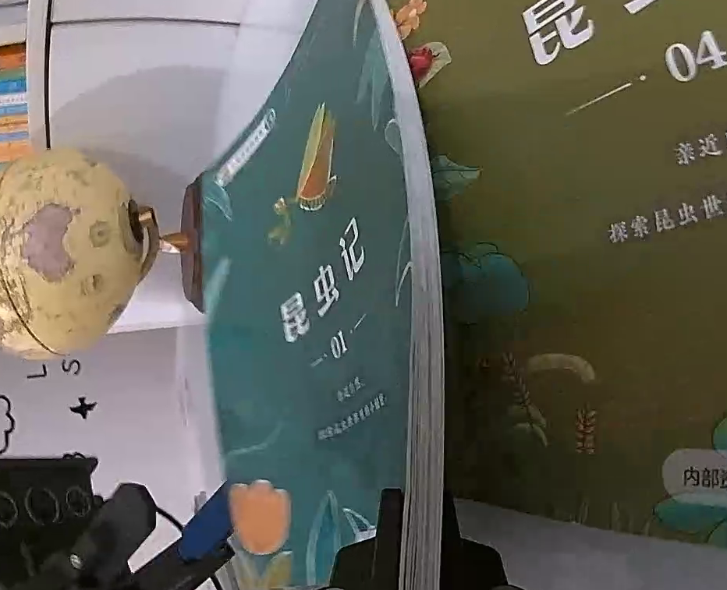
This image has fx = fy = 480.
### Estimate the distance from the camera to the surface at (182,61). (in meters) Tell me briefly.
Looks like 0.381 m.

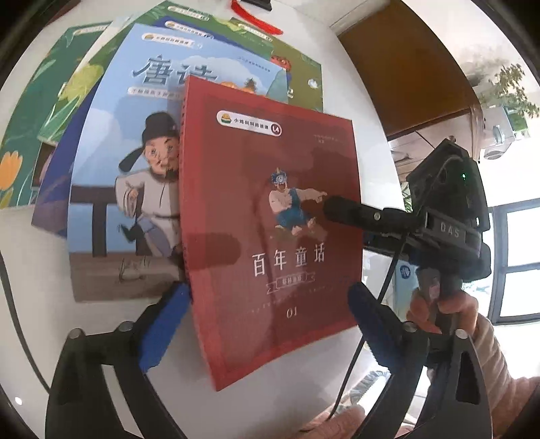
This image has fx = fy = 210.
### Estimate the distance from the camera to the surface at (149,242). (in meters) Tell me briefly.
Looks like 0.105 m.

